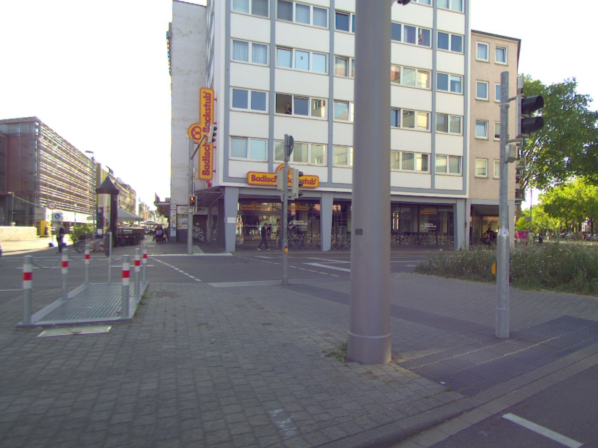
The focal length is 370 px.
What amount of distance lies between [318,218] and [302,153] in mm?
7153

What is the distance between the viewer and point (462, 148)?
88.9 feet

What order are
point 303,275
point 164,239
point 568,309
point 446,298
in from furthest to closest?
1. point 164,239
2. point 303,275
3. point 446,298
4. point 568,309

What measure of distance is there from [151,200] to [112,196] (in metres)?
5.15

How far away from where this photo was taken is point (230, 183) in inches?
866

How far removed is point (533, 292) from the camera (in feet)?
29.3

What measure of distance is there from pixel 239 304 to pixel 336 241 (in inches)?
763

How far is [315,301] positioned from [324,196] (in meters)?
15.8

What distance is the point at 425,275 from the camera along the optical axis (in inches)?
476

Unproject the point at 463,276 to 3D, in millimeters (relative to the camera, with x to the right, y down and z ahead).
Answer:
(4854, 1489, 11053)

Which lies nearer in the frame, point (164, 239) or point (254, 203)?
point (254, 203)

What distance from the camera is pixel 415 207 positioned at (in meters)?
32.4

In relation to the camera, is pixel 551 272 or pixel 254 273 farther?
pixel 254 273

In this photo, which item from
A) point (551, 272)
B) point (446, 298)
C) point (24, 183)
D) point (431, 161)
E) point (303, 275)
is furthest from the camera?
point (24, 183)

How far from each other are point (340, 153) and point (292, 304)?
56.7ft

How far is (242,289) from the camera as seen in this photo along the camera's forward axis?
10.7 meters

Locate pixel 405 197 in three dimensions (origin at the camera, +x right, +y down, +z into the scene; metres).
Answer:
(7.91, -1.88, 27.98)

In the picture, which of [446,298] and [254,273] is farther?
[254,273]

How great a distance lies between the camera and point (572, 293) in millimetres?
8576

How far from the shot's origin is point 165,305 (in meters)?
8.24

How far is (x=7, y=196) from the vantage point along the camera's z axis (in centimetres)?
6780

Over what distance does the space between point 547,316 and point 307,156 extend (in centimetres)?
1797

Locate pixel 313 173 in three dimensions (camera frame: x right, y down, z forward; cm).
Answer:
(91, -301, 2338)
